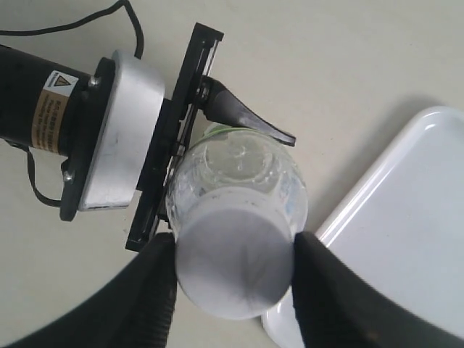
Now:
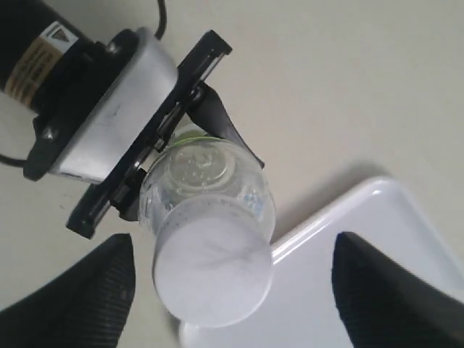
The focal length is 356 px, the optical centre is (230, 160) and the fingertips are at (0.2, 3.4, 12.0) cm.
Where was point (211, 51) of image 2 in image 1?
[203, 43]
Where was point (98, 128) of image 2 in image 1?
[106, 159]
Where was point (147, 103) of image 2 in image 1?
[143, 121]
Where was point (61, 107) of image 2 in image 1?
[73, 148]
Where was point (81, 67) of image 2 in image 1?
[82, 105]
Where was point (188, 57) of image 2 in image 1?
[186, 57]
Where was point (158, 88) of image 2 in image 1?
[148, 103]
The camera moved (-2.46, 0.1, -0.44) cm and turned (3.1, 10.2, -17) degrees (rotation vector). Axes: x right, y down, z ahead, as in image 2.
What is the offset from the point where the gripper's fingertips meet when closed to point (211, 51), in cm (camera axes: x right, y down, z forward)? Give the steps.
Same point in image 1: (203, 43)
Lens distortion: small
Corrected for the turn = (203, 43) rotated by (-3.1, -10.2, 17) degrees = (173, 49)
Disparity in x = 173 − 211 = -38 px
Pixels from centre = 173 − 230 = -57 px
Depth = (focal length × move right − pixels from centre × move ahead) ÷ disparity = (356 × (-2.46) − (-57) × (-0.44)) ÷ (-38) = (-875.76 − 25.08) ÷ (-38) = -900.84 ÷ (-38) = 23.7 cm
Right of the camera = (x − centre x) × depth ÷ focal length = (211 − 230) × 23.7 ÷ 356 = -1.3 cm
Down from the camera = (y − centre y) × depth ÷ focal length = (51 − 160) × 23.7 ÷ 356 = -7.3 cm
Offset = (right, down, depth) − fingertips = (-1.3, -7.3, 23.7) − (0.2, 3.4, 12.0) = (-1.5, -10.7, 11.7) cm
Between the fingers? no
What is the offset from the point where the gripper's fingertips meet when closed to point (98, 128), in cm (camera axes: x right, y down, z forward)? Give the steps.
Same point in image 1: (106, 159)
Lens distortion: small
Corrected for the turn = (106, 159) rotated by (-3.1, -10.2, 17) degrees = (34, 130)
Disparity in x = 34 − 98 = -64 px
Pixels from centre = 34 − 230 = -196 px
Depth = (focal length × move right − pixels from centre × move ahead) ÷ disparity = (356 × (-2.46) − (-196) × (-0.44)) ÷ (-64) = (-875.76 − 86.24) ÷ (-64) = -962 ÷ (-64) = 15.0 cm
Right of the camera = (x − centre x) × depth ÷ focal length = (98 − 230) × 15.0 ÷ 356 = -5.6 cm
Down from the camera = (y − centre y) × depth ÷ focal length = (128 − 160) × 15.0 ÷ 356 = -1.3 cm
Offset = (right, down, depth) − fingertips = (-5.6, -1.3, 15.0) − (0.2, 3.4, 12.0) = (-5.8, -4.7, 3.0) cm
Between the fingers? no
